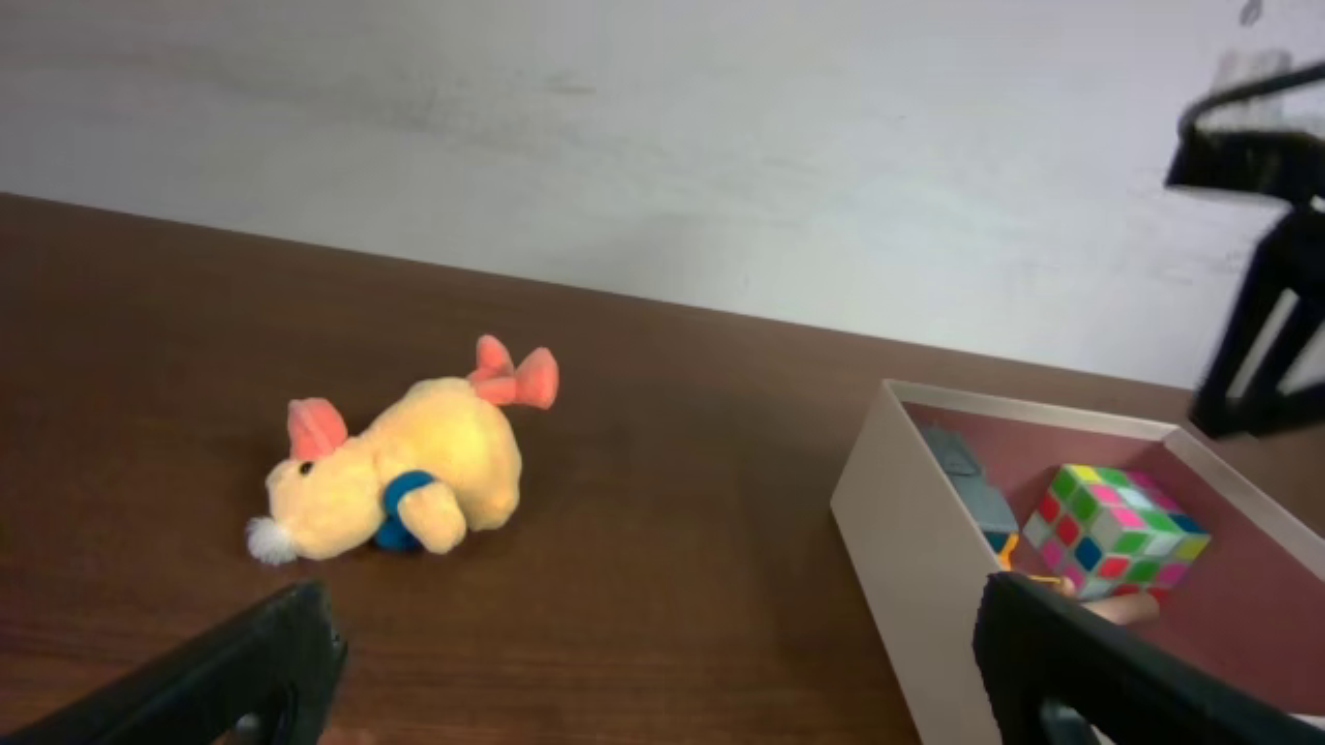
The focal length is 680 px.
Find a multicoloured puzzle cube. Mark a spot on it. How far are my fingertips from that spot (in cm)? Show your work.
Where the fingertips would meet: at (657, 612), depth ≈ 9.5 cm
Multicoloured puzzle cube: at (1114, 537), depth ≈ 35.9 cm
Ahead = object depth − fingertip depth = 35.9 − 9.5 = 26.4 cm
Right of the fingertips ≈ 24.3 cm
Down from the fingertips ≈ 5.4 cm
Total distance = √(ahead² + right² + down²) = √(26.4² + 24.3² + 5.4²) = 36.3 cm
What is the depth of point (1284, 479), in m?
0.58
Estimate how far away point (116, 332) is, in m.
0.41
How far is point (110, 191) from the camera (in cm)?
54.7
